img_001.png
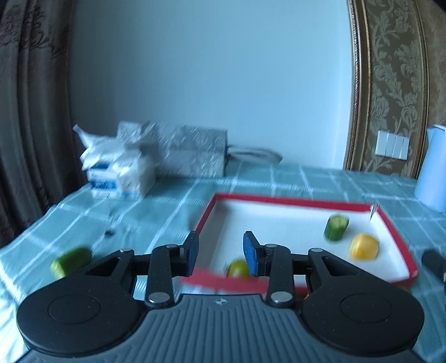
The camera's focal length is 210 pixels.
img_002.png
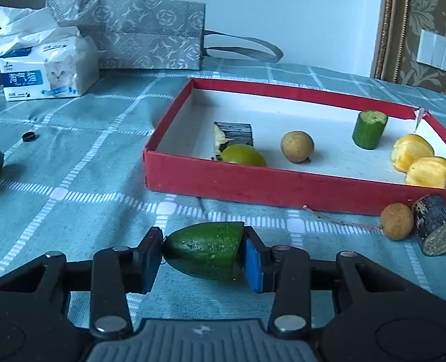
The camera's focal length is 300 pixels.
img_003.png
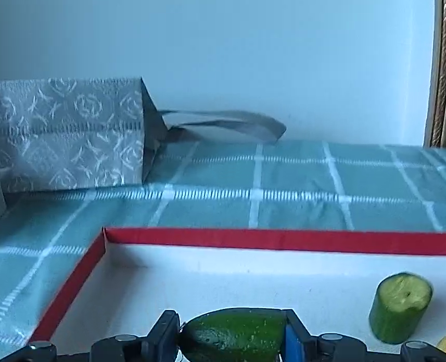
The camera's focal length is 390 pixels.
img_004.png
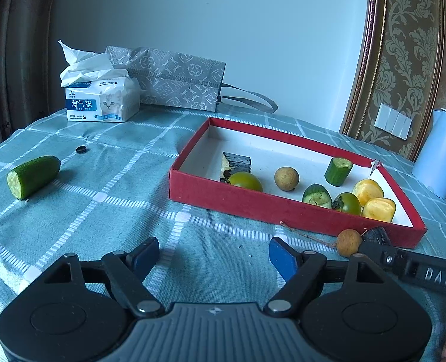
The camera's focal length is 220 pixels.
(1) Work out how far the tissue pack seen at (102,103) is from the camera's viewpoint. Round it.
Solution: 33cm
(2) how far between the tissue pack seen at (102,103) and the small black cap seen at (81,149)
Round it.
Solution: 13cm
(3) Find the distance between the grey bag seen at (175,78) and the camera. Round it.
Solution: 45cm
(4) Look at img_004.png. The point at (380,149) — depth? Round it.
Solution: 57cm
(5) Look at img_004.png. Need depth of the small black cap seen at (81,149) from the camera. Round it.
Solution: 26cm
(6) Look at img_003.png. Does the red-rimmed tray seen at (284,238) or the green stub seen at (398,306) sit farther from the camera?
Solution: the red-rimmed tray
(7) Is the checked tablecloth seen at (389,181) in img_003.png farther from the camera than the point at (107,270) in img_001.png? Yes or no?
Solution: yes
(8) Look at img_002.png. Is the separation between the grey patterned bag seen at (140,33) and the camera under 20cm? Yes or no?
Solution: no
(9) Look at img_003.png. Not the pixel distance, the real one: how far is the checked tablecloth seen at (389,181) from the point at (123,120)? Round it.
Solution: 30cm
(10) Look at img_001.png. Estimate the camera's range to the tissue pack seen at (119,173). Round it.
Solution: 38cm
